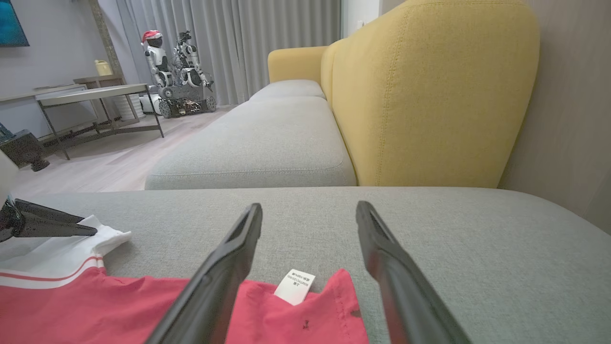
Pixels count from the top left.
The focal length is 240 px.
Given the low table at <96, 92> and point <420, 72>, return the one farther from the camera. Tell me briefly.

The low table at <96, 92> is the farther one.

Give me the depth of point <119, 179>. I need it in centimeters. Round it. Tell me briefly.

Roughly 139 cm from the viewpoint.

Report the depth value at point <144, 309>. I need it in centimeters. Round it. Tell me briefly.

Its depth is about 20 cm.

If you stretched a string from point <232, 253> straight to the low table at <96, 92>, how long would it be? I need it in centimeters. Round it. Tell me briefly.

I'd say 231 cm.

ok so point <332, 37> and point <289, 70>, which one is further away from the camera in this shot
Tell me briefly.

It would be point <332, 37>.

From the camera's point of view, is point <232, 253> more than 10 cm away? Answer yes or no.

no

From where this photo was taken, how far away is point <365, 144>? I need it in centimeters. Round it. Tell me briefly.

About 55 cm.

